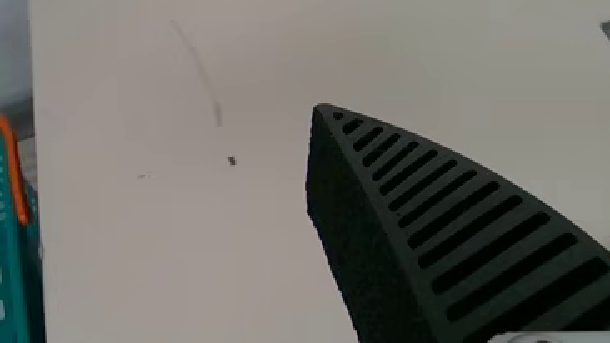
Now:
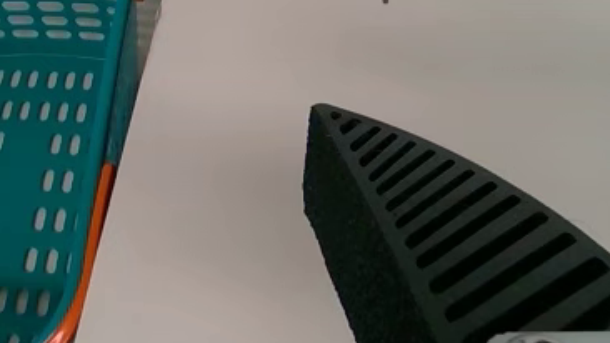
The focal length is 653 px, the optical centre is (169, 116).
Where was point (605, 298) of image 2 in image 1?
on the gripper
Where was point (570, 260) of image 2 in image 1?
on the gripper
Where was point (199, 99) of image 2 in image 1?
[100, 323]
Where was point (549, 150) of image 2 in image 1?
hidden
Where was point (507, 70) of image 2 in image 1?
hidden
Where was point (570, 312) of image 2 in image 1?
on the gripper
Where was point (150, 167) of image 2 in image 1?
out of view
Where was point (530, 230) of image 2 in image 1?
on the gripper
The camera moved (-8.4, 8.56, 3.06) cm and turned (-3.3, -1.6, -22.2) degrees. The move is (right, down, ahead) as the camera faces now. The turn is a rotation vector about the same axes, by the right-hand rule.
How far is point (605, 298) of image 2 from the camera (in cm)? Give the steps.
In image 1: it moves with the camera, so can't triangulate
Depth by eye ≈ 7.7 cm
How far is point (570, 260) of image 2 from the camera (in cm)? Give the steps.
In image 1: it moves with the camera, so can't triangulate
Depth by eye ≈ 8.2 cm
